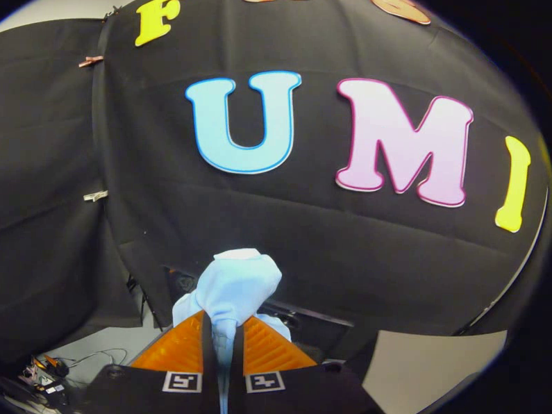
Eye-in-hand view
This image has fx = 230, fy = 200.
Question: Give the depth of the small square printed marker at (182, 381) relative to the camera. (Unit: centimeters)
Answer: 5.1 cm.

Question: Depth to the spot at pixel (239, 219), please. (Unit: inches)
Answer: Approximately 26.7 in.

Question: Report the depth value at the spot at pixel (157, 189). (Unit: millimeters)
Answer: I'd estimate 748 mm.

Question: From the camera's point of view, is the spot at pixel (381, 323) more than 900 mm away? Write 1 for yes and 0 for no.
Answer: 0

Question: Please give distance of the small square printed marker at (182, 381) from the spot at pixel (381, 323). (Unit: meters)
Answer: Straight line: 0.809 m.

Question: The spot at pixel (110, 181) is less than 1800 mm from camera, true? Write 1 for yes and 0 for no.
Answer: 1

